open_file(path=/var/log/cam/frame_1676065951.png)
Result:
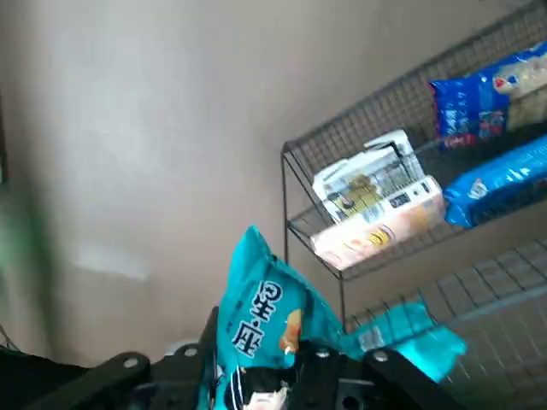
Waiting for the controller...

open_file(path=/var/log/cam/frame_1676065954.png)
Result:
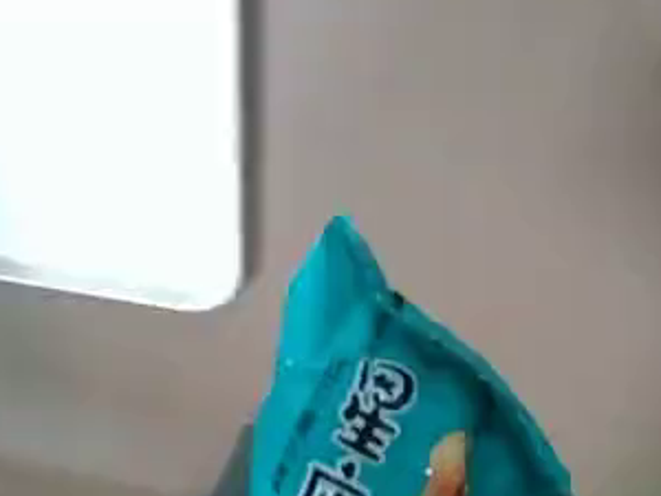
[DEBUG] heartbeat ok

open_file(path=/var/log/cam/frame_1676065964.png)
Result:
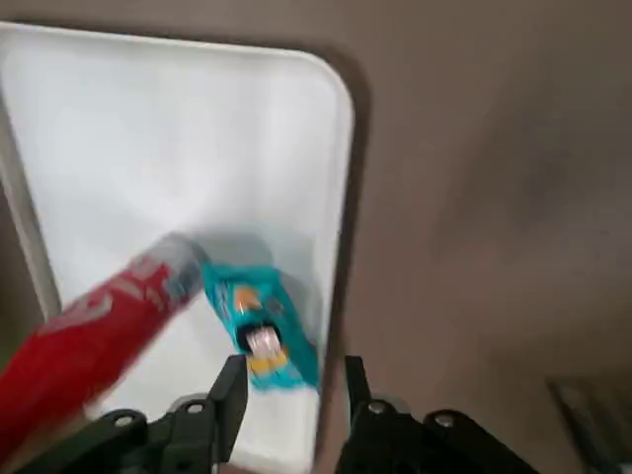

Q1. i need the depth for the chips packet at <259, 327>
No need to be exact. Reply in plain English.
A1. Close to 25 cm.

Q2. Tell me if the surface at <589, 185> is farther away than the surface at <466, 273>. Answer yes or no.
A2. no

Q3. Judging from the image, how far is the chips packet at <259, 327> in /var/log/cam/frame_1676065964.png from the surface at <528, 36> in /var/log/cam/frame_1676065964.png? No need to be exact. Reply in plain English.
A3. I get 21 cm.

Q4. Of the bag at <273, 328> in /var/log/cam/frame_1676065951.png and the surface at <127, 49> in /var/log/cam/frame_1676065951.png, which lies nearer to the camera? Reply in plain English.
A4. The nearer one is the bag at <273, 328> in /var/log/cam/frame_1676065951.png.

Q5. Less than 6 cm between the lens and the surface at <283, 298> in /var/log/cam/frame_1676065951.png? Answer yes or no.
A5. no

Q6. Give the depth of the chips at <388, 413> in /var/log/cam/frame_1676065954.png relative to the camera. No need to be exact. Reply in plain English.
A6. It's 12 cm away.

